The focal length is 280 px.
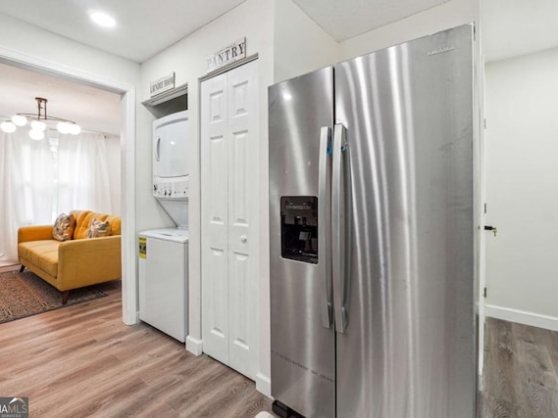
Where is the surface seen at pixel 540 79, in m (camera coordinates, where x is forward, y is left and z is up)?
(2.50, -2.32, 1.15)

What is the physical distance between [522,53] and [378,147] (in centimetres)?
253

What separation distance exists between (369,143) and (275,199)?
1.89ft

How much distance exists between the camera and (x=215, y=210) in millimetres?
2038

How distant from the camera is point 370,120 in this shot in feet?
3.78

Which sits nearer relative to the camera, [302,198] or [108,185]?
[302,198]

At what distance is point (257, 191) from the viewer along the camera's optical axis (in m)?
1.76

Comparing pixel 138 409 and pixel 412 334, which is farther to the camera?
pixel 138 409

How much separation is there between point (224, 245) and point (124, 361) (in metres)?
1.17

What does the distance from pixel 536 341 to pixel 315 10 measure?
306cm

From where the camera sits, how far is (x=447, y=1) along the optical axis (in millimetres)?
1742

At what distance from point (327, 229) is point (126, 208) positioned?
2.12 meters

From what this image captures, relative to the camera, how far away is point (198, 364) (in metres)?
2.06

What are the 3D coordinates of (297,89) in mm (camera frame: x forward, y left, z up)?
(1399, -92, 592)

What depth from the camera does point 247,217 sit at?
183cm

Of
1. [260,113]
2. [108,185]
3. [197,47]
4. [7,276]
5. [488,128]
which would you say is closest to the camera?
[260,113]

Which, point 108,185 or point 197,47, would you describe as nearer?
point 197,47

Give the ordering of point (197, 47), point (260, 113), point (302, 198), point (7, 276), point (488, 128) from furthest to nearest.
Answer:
point (7, 276), point (488, 128), point (197, 47), point (260, 113), point (302, 198)

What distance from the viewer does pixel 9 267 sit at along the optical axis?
15.5ft

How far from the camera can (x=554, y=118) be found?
2458 millimetres

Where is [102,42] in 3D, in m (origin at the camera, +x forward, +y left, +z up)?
(2.31, 1.44, 1.36)

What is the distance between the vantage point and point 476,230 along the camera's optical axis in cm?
101

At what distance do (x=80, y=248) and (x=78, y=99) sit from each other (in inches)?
80.0
